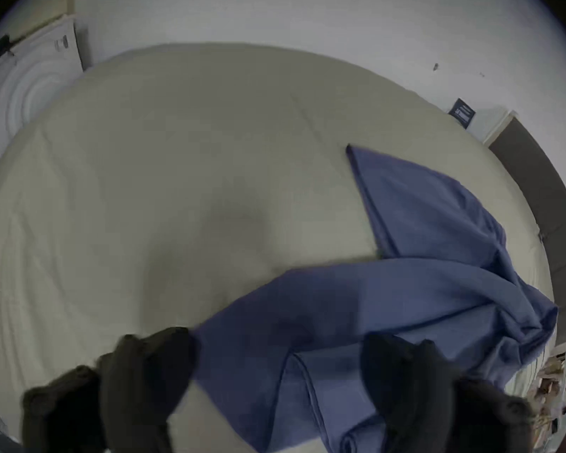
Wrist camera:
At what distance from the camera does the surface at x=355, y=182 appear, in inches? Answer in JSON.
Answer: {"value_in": 7.3}
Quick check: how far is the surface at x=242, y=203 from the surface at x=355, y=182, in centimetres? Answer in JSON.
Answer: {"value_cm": 11.2}
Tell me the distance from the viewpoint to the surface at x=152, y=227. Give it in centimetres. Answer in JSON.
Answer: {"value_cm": 12.3}
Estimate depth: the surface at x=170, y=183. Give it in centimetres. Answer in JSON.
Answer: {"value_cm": 14.3}
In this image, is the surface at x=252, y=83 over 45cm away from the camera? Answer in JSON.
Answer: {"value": false}
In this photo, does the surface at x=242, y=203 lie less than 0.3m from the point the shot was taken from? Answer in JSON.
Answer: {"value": true}
